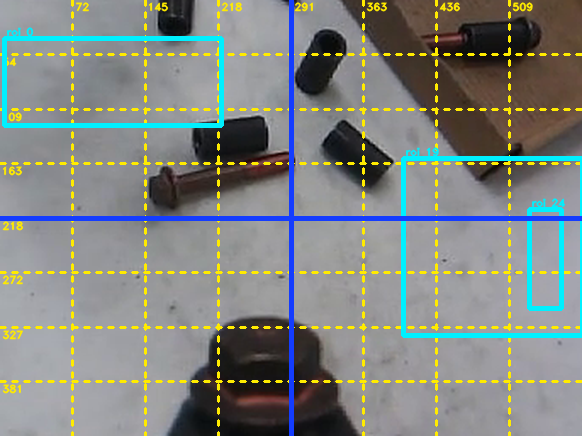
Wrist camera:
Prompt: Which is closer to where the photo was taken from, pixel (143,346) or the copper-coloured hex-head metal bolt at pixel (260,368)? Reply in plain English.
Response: Comparing how far pixel (143,346) and the copper-coloured hex-head metal bolt at pixel (260,368) are from the camera, the nearer is the copper-coloured hex-head metal bolt at pixel (260,368).

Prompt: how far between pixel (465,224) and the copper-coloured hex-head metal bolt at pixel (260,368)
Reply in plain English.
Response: Straight-line distance, pixel (465,224) to the copper-coloured hex-head metal bolt at pixel (260,368): 335 mm.

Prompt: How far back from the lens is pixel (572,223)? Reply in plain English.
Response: Pixel (572,223) sits 445 mm from the camera.

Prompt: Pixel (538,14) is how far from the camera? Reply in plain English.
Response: The distance between the lens and pixel (538,14) is 494 mm.

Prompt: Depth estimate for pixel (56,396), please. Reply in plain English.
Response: Measured from the camera, pixel (56,396) is 343 mm away.

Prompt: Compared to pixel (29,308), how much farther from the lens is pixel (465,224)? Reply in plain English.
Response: Compared with pixel (29,308), pixel (465,224) is farther from the lens by 74 mm.

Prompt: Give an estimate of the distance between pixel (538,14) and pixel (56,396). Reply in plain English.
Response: Measured in 3D, the distance from pixel (538,14) to pixel (56,396) is 344 mm.

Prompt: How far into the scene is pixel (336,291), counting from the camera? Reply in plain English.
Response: The camera is separated from pixel (336,291) by 395 mm.

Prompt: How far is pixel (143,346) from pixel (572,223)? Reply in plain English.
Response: Measured in 3D, the distance from pixel (143,346) to pixel (572,223) is 236 mm.

